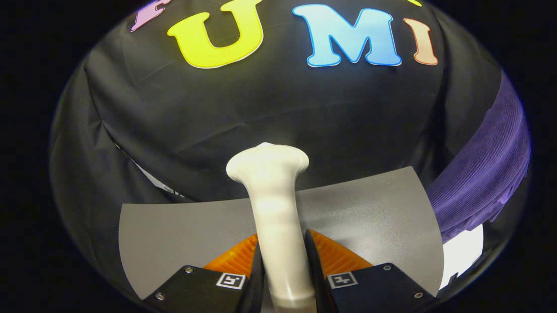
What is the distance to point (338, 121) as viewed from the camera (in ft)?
2.047

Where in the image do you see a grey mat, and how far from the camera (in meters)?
(373, 214), 0.151 meters

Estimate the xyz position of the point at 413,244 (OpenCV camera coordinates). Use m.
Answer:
(0.150, 0.111, 0.111)

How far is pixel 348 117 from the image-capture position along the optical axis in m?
0.611

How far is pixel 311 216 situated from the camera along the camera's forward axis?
16.7cm

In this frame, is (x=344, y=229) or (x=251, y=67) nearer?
(x=344, y=229)

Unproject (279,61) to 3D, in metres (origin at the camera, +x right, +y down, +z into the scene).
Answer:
(-0.003, -0.361, 0.461)

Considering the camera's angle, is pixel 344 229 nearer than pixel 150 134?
Yes

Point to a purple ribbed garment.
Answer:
[484, 169]

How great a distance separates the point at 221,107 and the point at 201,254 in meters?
0.530

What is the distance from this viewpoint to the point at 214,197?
84.2cm

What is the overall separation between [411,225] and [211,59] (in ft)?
2.152

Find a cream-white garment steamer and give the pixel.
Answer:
(274, 205)

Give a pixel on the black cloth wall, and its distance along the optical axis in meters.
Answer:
(271, 103), 0.572 meters

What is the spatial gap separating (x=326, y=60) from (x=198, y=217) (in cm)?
59.7

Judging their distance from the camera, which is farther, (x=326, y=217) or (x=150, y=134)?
(x=150, y=134)

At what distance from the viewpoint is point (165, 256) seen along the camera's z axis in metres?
0.155

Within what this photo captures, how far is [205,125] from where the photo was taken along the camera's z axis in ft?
1.897

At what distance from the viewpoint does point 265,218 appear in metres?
0.127

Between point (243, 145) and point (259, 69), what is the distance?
35.0 centimetres

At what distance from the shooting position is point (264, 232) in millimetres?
120
